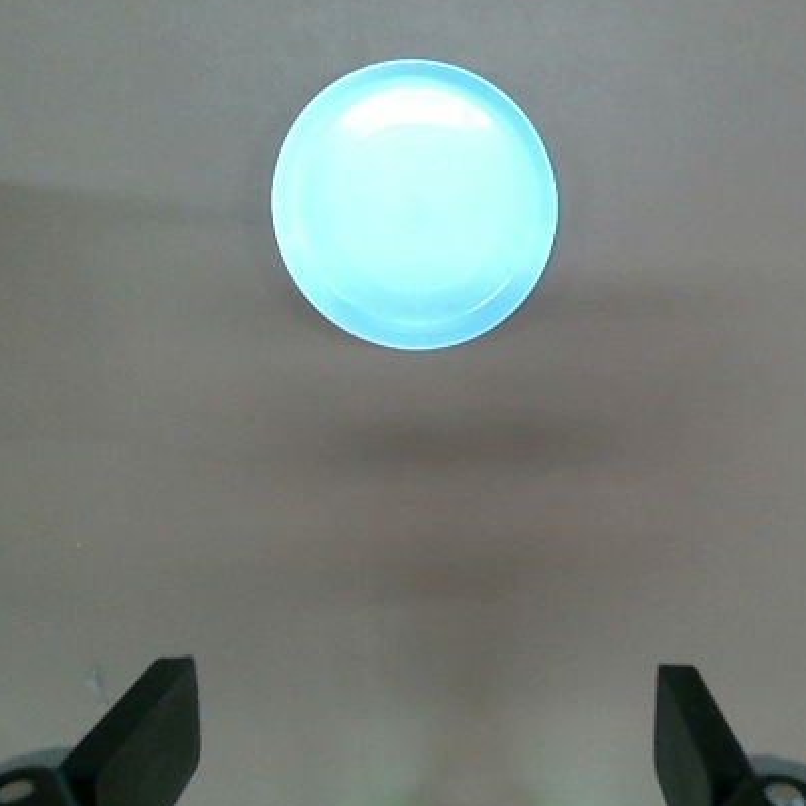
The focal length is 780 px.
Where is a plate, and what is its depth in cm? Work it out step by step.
Position in the image: (415, 188)
Endpoints: (311, 102), (515, 306)
Apparent size = sqrt((515 - 311)**2 + (306 - 102)**2) = 288 px
Real size ~ 18.6 cm
Distance from the camera = focal length * real size / apparent size = 780 * 18.6 / 288 = 50.4 cm
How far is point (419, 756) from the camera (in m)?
0.654
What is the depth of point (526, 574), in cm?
60.7
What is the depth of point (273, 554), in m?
0.592
